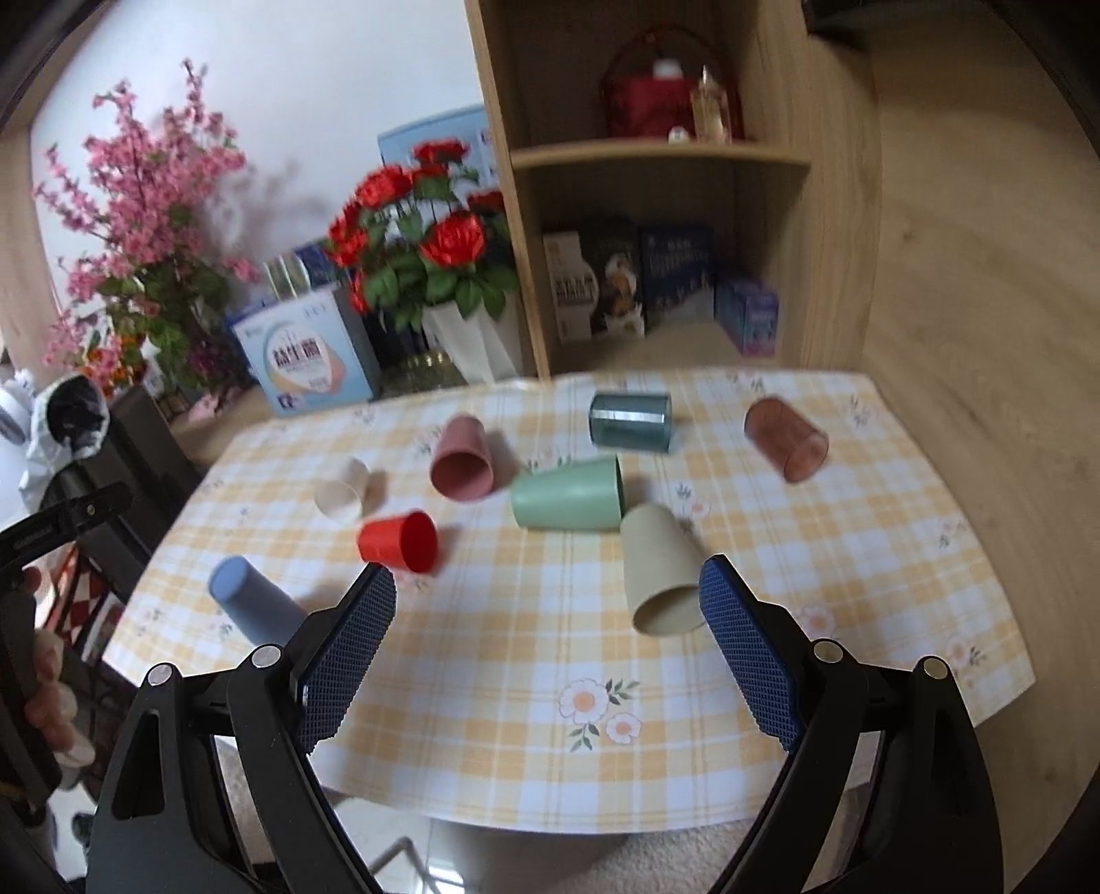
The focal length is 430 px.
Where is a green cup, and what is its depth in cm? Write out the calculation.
Position in the image: (575, 494)
Edge pixels: (511, 493), (622, 493)
Size in pixels = 622 - 511 = 111 px
Actual size ≈ 10.7 cm
Depth = focal length · actual size / size in pixels = 430 · 10.7 / 111 = 41.5 cm
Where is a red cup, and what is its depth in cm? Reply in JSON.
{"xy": [406, 541], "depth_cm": 39.4}
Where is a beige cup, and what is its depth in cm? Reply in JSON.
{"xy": [662, 563], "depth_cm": 30.6}
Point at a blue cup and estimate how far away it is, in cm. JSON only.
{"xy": [254, 603], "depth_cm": 30.2}
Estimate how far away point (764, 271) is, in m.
0.646
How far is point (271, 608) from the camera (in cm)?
32.0
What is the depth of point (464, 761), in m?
0.259
